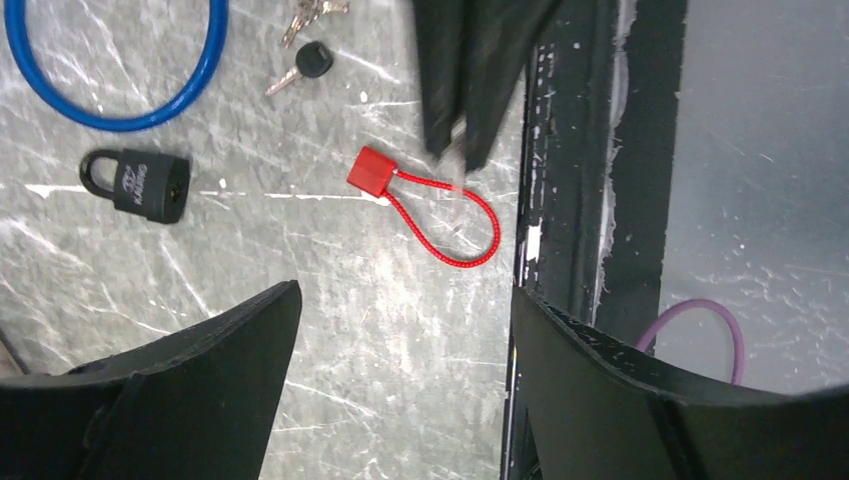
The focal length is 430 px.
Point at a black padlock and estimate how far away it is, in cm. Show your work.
Position in the image: (148, 192)
Endpoints: (79, 172), (186, 193)
Span in the image = √((186 − 79)² + (193 − 172)²) = 109 px
Real span ≈ 9.2 cm
Distance = focal length × real span / span in the image = 430 × 9.2 / 109 = 36.3 cm
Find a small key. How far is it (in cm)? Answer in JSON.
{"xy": [313, 59], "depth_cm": 35.3}
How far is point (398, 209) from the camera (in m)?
0.358
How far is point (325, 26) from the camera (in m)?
0.355
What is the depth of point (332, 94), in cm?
36.1
